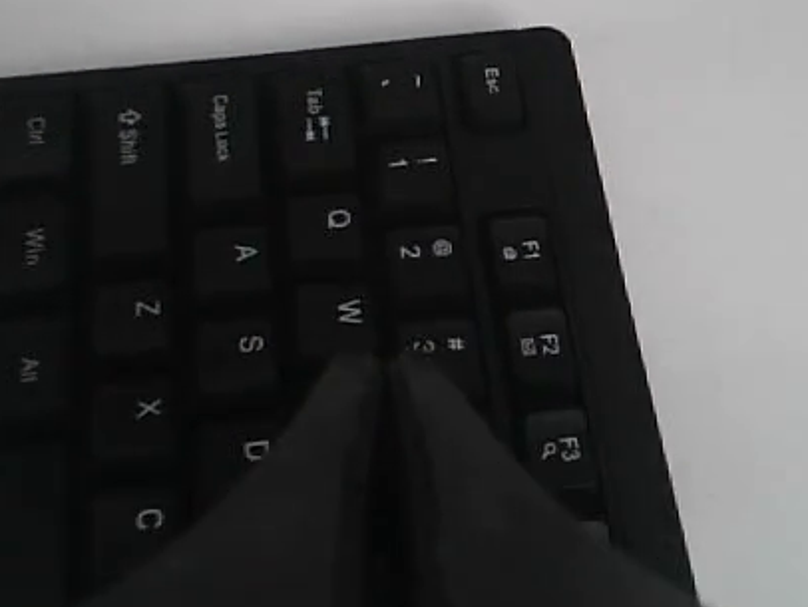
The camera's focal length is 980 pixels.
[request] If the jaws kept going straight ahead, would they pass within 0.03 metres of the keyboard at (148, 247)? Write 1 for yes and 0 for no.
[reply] 0
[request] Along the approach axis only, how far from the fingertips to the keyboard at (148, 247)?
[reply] 7.5 centimetres
